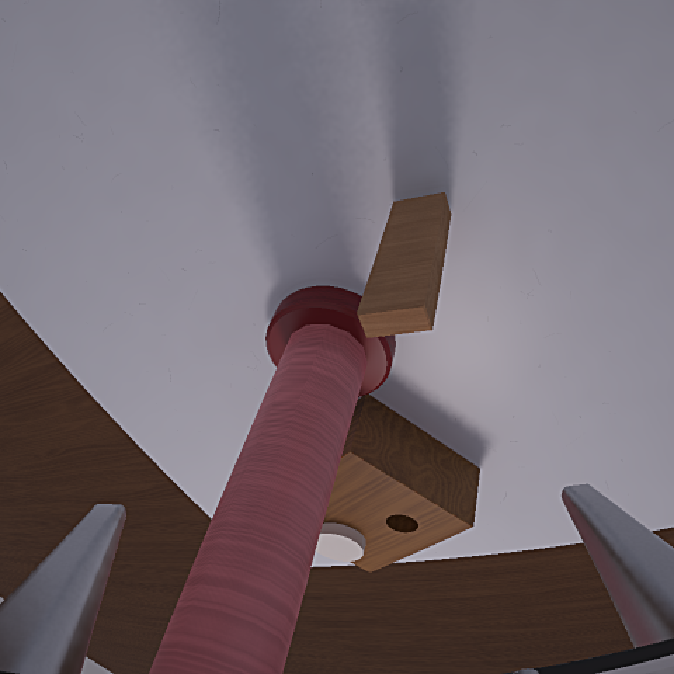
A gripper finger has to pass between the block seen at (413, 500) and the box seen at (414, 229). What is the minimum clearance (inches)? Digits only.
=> 6
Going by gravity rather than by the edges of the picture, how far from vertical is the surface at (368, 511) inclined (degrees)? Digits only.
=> 90
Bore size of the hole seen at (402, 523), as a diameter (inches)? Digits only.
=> 1
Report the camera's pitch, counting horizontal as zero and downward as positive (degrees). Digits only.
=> 47
